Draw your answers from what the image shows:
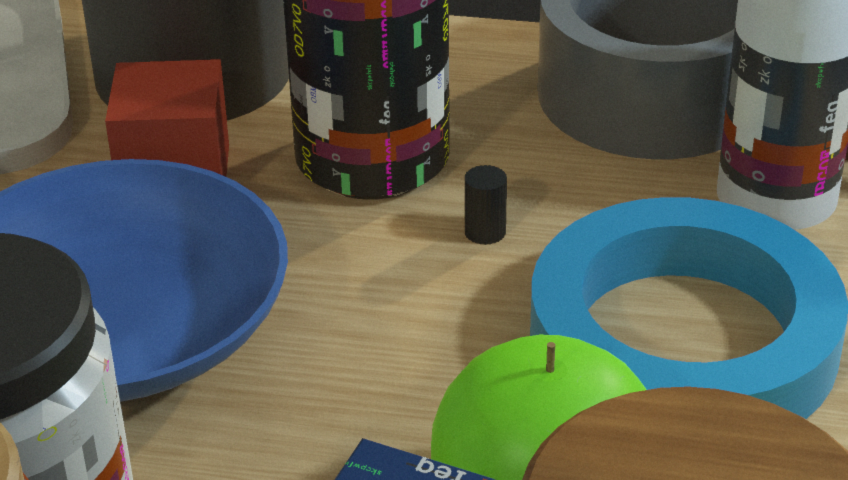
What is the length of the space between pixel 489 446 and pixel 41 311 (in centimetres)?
13.9

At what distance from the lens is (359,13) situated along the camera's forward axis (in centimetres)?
63.6

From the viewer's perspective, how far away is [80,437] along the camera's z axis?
45.4 cm

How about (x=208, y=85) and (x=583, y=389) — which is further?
(x=208, y=85)

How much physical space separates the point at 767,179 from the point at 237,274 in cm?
20.8

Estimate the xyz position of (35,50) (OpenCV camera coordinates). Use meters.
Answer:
(-0.178, -0.087, 0.786)

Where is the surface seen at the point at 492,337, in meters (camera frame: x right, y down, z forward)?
(0.025, 0.036, 0.629)

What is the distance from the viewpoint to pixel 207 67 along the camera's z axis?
69.8cm

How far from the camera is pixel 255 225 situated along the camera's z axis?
645mm

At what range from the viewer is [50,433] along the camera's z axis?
0.444 metres

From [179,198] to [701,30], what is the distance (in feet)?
0.836

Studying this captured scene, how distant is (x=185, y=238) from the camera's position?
0.662m

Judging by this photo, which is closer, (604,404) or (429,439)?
(604,404)

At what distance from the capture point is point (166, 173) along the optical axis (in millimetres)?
665

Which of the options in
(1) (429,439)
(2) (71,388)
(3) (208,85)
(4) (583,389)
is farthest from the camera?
(3) (208,85)

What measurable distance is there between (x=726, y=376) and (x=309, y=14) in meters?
0.207

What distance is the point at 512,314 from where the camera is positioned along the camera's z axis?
0.639m
